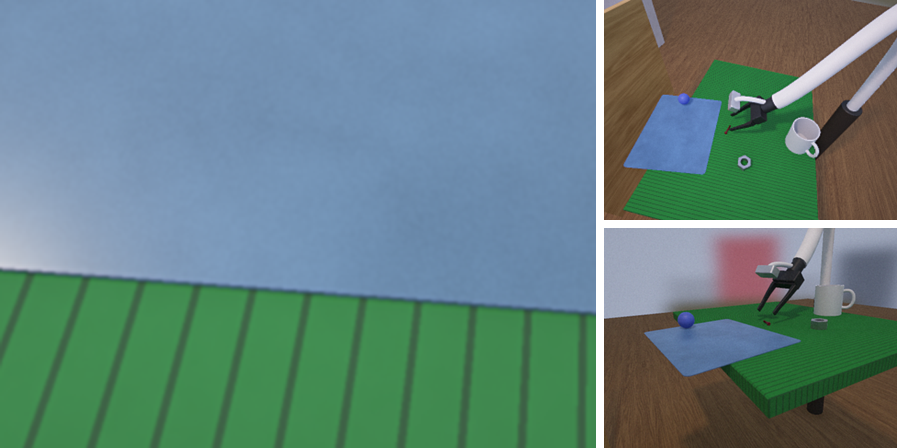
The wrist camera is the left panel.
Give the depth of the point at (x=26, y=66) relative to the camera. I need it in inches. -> It's roughly 6.2 in from the lens.
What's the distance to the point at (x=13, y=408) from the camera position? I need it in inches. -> 4.9 in.
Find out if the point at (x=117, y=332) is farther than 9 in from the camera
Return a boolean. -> False
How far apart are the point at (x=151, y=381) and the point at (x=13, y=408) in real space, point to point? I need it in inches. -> Close to 0.9 in.
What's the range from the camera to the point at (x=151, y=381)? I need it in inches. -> 5.1 in or so.
